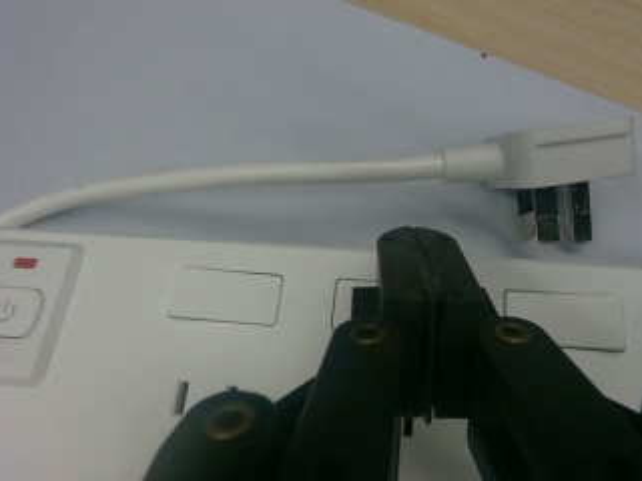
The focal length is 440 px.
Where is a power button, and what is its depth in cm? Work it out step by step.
Location: (7, 309)
Opposite edges: (6, 287), (6, 337)
Apparent size = 337 - 287 = 50 px
Actual size ~ 1.4 cm
Depth = focal length * actual size / apparent size = 440 * 1.4 / 50 = 12.3 cm
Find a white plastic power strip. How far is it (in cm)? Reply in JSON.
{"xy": [111, 327], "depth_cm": 11.6}
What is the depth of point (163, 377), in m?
0.110
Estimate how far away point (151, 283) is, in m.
0.120
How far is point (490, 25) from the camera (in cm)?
20.8
